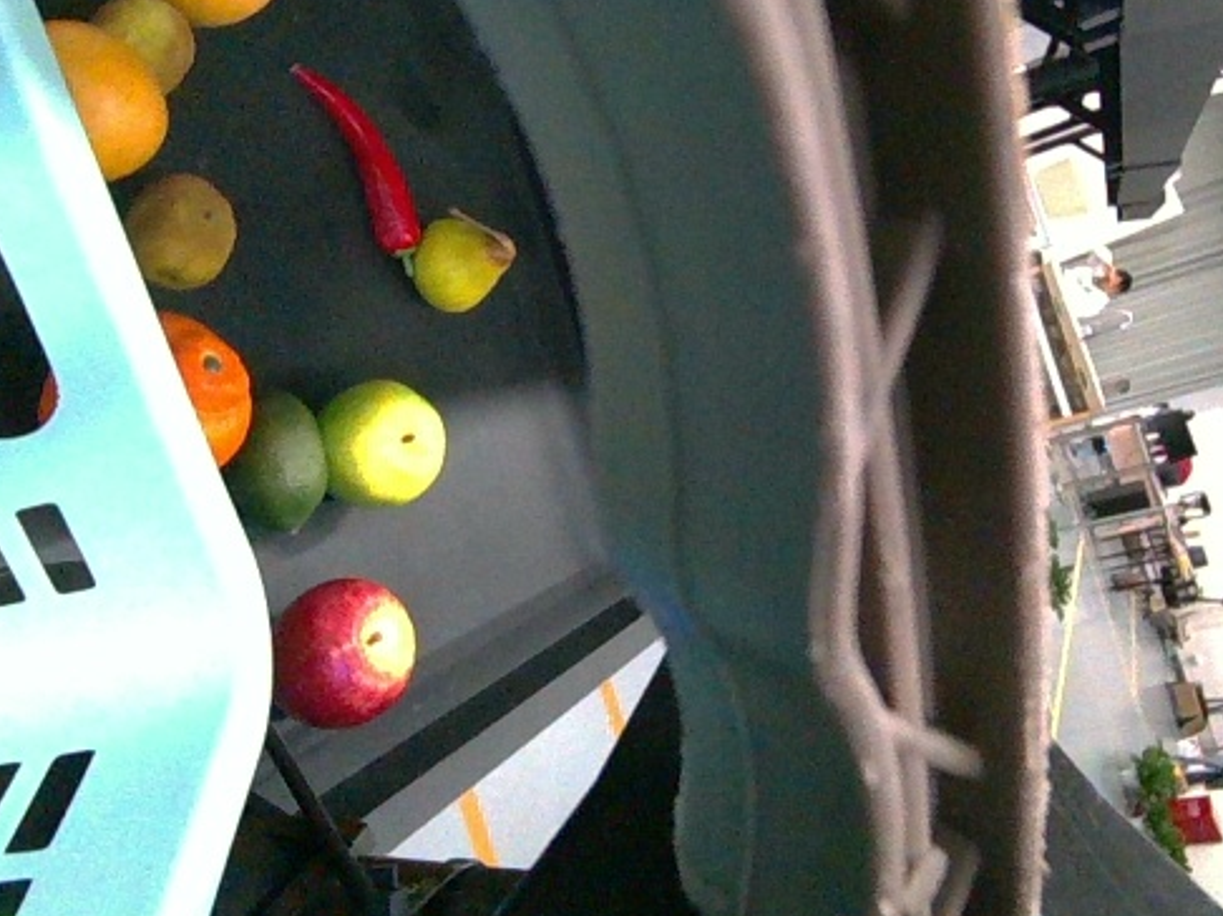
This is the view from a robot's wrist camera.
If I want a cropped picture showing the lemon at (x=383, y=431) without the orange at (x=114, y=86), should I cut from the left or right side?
Left
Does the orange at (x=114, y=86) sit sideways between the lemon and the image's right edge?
No
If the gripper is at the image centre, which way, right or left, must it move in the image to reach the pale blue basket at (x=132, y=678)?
Left
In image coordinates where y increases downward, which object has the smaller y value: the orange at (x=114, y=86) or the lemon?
The orange
